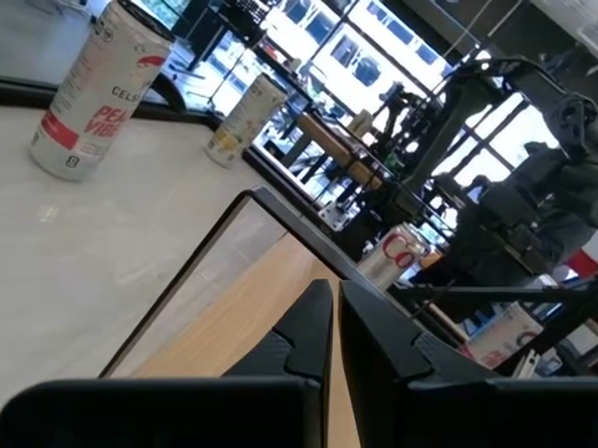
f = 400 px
* **side offset the can at column 125, row 50:** left by 146 millimetres
* **the can at column 125, row 50 above/below tool axis (wrist cam):** up by 79 millimetres
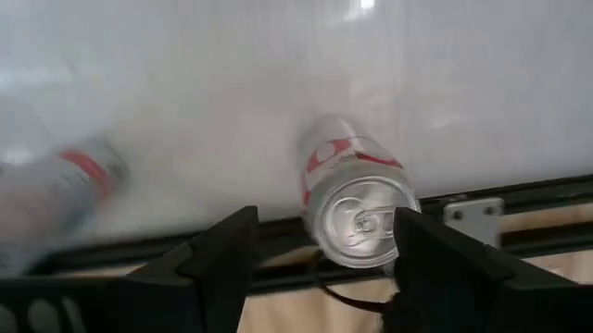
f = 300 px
* **side offset the can at column 355, row 186:** right by 19 millimetres
